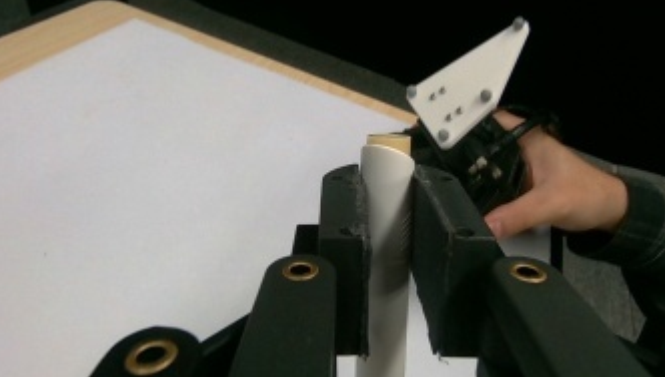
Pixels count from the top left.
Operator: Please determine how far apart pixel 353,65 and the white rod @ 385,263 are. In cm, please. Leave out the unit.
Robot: 146.5
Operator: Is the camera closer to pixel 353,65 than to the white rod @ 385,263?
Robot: no
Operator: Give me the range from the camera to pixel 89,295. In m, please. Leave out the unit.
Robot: 0.277
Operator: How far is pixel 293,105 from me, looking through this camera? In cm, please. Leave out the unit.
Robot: 44.5
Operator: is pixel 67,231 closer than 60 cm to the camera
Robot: yes
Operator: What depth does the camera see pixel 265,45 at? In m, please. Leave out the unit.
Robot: 1.550
